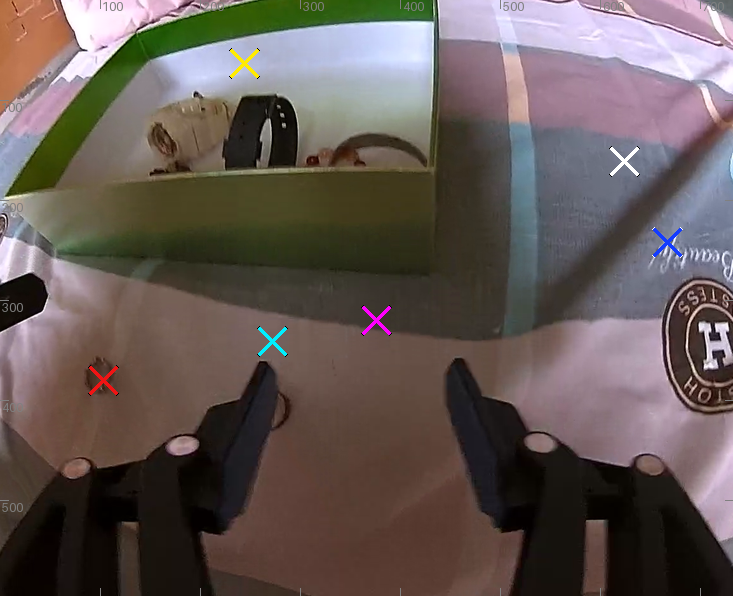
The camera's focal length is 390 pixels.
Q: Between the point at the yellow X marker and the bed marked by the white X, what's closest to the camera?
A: The bed marked by the white X is the nearer one.
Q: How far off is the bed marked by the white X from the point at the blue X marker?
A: It's about 3 inches.
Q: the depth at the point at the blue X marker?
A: It's about 7 inches away.
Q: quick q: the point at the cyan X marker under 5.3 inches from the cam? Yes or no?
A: no
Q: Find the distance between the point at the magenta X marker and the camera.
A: It's about 7 inches away.
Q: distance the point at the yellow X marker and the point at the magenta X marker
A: Best guess: 10 inches.
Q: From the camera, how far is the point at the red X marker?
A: About 7 inches from the camera.
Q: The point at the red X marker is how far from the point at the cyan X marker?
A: That's roughly 4 inches.
